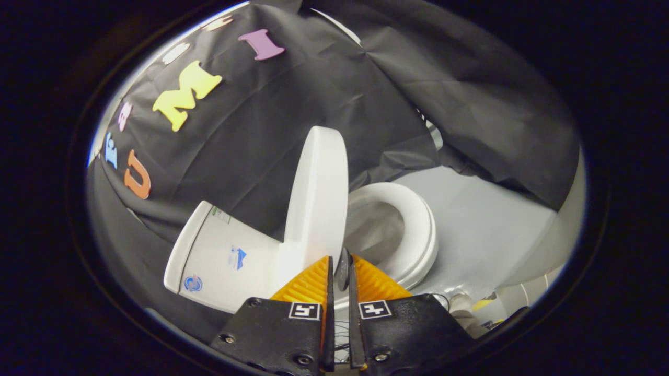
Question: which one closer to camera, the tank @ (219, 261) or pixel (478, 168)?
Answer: The tank @ (219, 261) is closer to the camera.

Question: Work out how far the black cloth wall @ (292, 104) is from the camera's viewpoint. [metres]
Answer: It's roughly 0.753 m from the lens.

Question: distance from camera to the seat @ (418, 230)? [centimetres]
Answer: Somewhere near 30.5 cm.

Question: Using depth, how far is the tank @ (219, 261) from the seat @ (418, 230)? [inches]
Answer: Roughly 18.9 in.

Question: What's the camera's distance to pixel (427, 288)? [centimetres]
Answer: It's 47.3 cm away.

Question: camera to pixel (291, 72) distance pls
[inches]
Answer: The camera is 25.1 in from pixel (291, 72).

